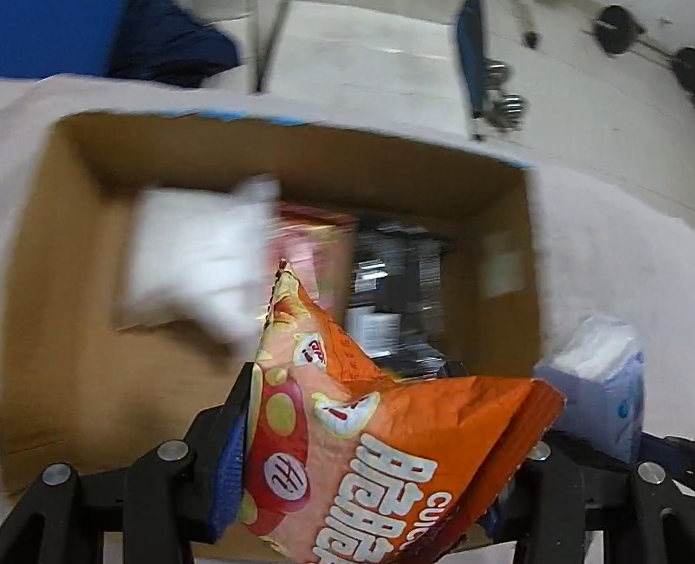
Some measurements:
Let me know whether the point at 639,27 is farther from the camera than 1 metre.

Yep.

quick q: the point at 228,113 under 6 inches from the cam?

Nope.

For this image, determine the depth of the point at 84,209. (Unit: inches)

10.7 inches.

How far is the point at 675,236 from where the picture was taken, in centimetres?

44.5 centimetres.

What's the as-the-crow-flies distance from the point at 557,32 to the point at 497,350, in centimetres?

207.9 centimetres.

